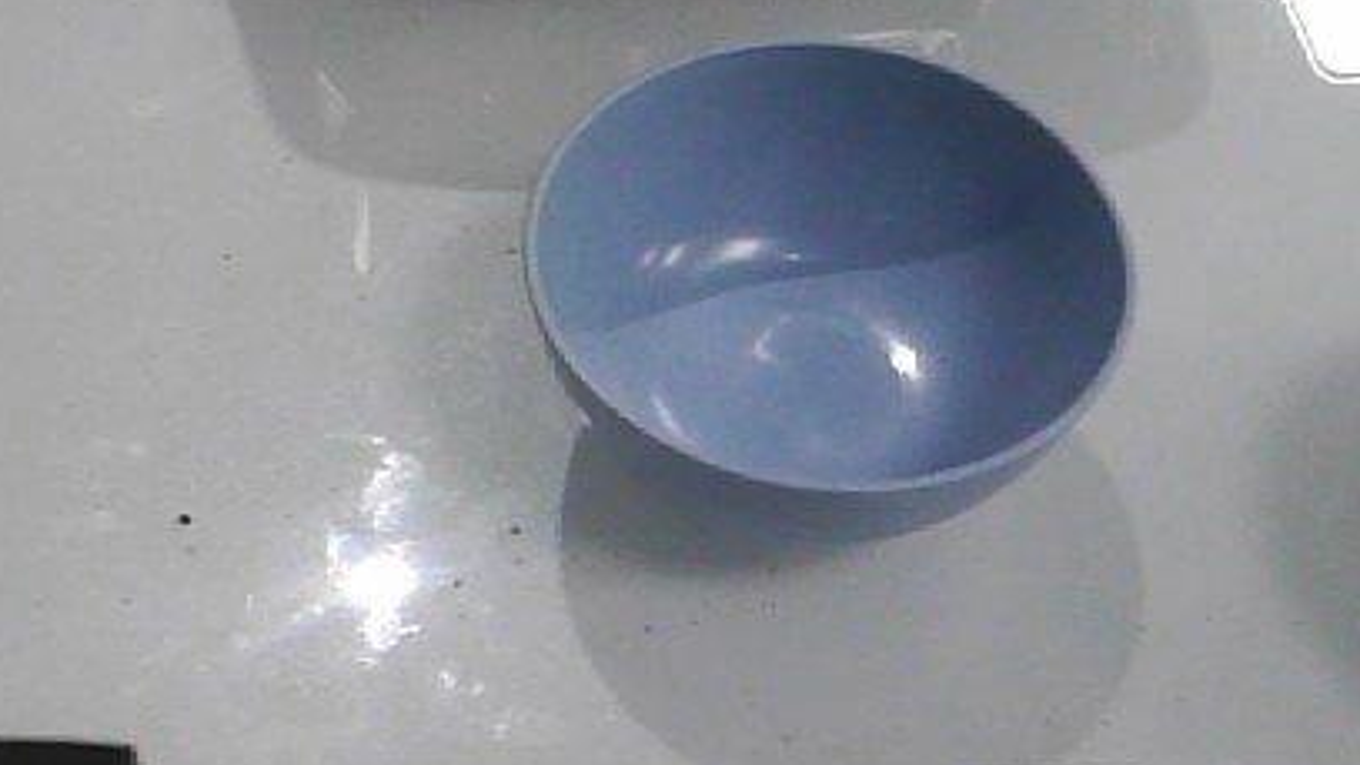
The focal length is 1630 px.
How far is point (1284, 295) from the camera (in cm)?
43.3
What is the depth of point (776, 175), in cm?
42.0
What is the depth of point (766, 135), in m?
0.414
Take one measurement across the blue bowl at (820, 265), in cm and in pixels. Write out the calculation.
True span ≈ 13.4 cm
Edges: (537, 196), (1120, 342)
Span in pixels = √((1120 − 537)² + (342 − 196)²) = 601 px
